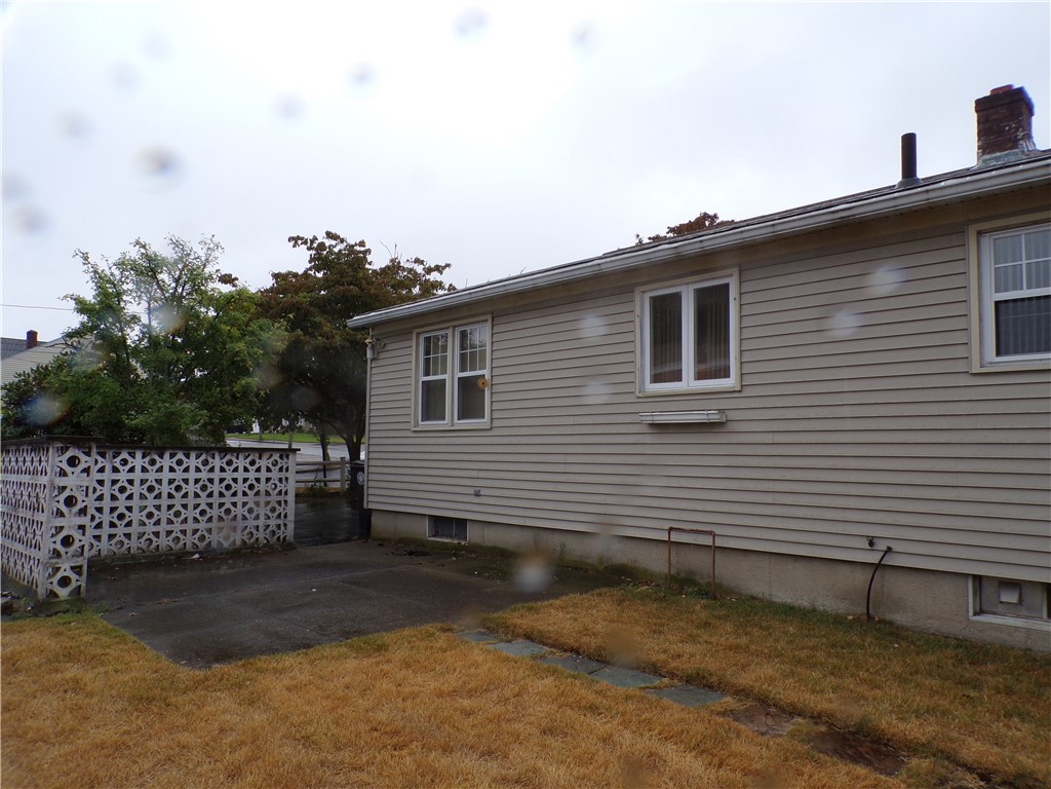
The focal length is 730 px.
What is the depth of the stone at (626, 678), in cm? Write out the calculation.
Edges: (594, 672), (657, 684)
Actual span: about 37.1 cm
Span in pixels = sqrt((657 - 594)^2 + (684 - 672)^2) = 64 px
Depth = focal length * actual span / span in pixels = 730 * 37.1 / 64 = 423.2 cm
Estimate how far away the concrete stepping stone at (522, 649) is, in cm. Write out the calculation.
Edges: (489, 644), (547, 654)
Actual span: about 38.8 cm
Span in pixels = sqrt((547 - 489)^2 + (654 - 644)^2) = 59 px
Depth = focal length * actual span / span in pixels = 730 * 38.8 / 59 = 480.1 cm
